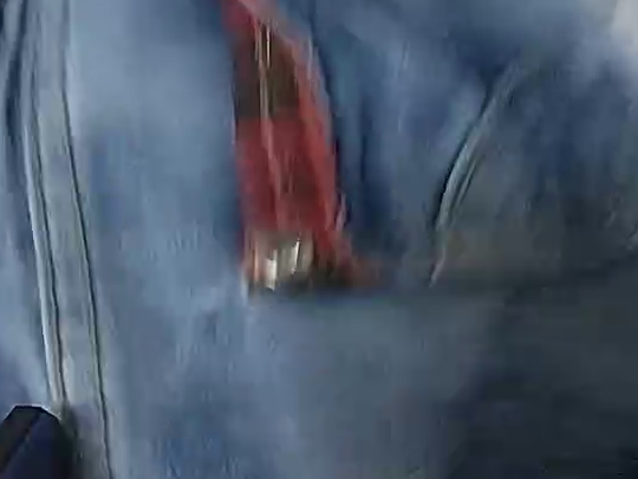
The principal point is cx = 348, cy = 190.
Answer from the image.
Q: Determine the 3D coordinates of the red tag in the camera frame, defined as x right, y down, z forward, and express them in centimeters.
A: (-1.1, -0.9, 12.2)
